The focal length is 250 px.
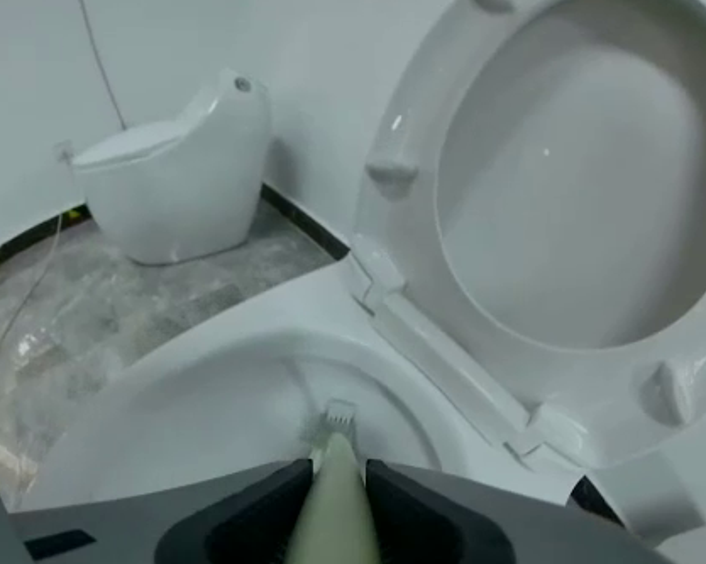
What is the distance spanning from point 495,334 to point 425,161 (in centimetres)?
15.0

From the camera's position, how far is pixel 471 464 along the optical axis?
17.2cm

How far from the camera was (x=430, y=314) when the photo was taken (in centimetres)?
23.2

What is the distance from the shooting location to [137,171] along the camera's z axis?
59.6 cm

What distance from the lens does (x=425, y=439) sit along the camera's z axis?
23.8cm

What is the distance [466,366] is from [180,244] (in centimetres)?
97.9

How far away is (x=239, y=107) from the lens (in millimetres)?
665

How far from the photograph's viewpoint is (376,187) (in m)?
0.252

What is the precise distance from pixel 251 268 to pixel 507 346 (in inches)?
35.20

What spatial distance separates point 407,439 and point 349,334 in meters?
0.162

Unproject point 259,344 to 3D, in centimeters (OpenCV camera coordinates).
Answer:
(-9.2, 6.0, 23.4)

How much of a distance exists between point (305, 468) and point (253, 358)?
180mm

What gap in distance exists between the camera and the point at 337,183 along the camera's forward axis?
0.897 metres

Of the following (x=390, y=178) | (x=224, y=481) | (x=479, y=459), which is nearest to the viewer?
(x=224, y=481)

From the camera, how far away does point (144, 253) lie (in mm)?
770

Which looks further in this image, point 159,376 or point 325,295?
point 325,295

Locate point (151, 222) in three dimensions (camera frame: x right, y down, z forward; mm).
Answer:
(-656, -225, 714)

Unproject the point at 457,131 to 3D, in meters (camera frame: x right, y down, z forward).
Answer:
(0.083, -0.123, 0.191)

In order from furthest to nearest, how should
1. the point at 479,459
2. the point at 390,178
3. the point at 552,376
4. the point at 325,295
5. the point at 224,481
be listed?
the point at 325,295
the point at 390,178
the point at 479,459
the point at 552,376
the point at 224,481

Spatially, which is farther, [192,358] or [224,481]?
[192,358]

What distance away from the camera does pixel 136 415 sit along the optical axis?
15.8 cm

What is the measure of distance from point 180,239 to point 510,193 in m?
0.968

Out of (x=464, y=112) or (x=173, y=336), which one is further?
(x=173, y=336)
